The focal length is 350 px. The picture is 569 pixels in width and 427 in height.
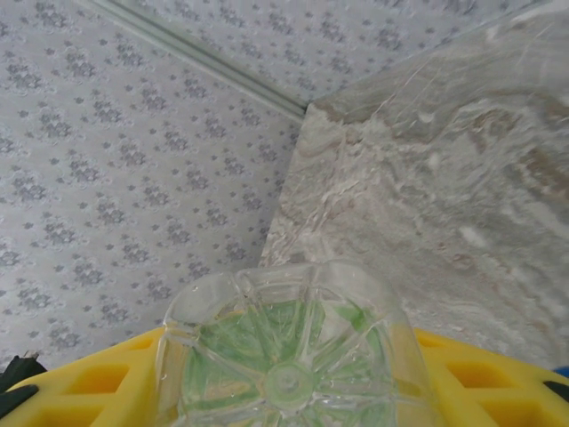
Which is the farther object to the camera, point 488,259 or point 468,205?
point 468,205

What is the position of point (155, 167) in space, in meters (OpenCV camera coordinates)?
(-0.252, -0.089, 0.669)

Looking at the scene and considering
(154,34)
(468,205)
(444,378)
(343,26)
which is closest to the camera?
(444,378)

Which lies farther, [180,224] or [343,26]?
[180,224]

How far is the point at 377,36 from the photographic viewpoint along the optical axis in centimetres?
51.1

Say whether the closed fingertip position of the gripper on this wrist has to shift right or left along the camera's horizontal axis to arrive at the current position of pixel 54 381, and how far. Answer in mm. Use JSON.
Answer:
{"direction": "left", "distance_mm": 45}

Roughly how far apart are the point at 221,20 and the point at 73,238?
459mm

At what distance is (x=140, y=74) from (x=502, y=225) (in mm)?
641

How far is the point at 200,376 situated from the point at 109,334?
667 mm

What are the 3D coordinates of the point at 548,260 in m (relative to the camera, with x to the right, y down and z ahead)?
(0.214, 0.038, 0.279)

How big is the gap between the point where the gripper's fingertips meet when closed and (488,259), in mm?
294

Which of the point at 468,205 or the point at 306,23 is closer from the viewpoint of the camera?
the point at 468,205

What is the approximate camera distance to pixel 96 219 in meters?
0.623

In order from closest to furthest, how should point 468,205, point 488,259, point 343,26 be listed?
point 488,259
point 468,205
point 343,26

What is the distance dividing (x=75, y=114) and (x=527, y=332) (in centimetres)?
70.4

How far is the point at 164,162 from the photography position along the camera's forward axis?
2.223ft

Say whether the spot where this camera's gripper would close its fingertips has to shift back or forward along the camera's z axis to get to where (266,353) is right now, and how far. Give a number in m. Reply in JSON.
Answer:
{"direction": "back", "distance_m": 0.017}

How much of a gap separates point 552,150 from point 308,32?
1.295 feet

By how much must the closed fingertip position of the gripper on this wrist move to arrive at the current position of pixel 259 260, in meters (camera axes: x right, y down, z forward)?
(-0.061, 0.069, 0.690)

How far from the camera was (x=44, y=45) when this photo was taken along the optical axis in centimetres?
57.7

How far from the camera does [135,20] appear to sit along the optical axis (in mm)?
628

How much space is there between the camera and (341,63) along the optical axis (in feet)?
1.983

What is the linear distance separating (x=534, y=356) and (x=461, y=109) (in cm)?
26.7

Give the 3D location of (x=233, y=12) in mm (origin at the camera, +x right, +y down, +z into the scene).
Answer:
(-85, -327, 561)

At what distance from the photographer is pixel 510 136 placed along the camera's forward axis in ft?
1.115

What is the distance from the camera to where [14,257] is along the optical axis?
1.850 feet

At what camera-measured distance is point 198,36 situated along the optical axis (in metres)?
0.659
